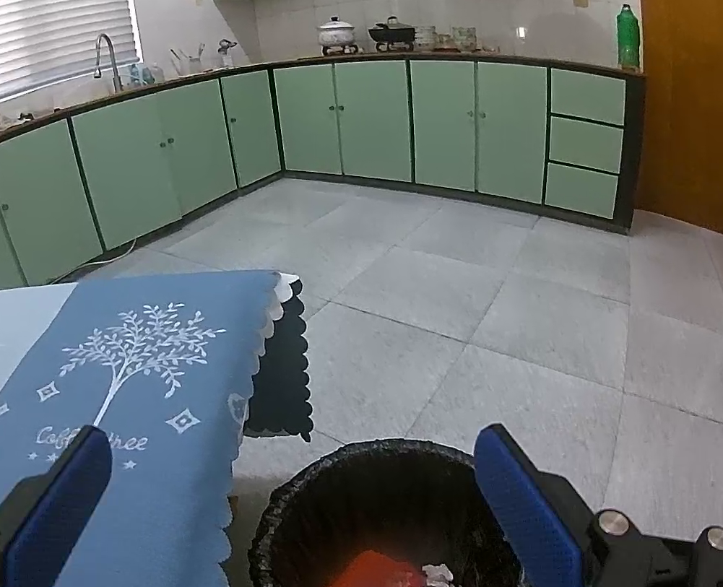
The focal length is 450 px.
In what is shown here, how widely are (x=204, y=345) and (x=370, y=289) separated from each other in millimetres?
1099

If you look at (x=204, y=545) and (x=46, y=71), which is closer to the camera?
(x=204, y=545)

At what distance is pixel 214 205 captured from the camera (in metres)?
2.413

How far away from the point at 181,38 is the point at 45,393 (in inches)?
109.16

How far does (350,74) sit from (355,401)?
185.5 centimetres

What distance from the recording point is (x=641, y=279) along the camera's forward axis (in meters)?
1.509

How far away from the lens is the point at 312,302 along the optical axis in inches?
58.49

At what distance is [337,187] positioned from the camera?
8.375ft

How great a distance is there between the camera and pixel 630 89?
1.528m

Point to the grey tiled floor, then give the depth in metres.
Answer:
[508,305], 1.407 metres

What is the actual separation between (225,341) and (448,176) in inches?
78.44

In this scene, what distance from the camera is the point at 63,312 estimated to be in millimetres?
535

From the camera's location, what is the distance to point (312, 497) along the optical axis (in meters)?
0.547

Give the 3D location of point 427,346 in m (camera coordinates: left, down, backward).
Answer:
(-0.190, 0.151, -1.255)

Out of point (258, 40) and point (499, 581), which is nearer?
point (499, 581)

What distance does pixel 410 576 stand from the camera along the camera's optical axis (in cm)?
58.6

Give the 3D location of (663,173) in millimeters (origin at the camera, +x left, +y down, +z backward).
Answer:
(-1731, -673, -2008)

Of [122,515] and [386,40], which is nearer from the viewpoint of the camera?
[122,515]
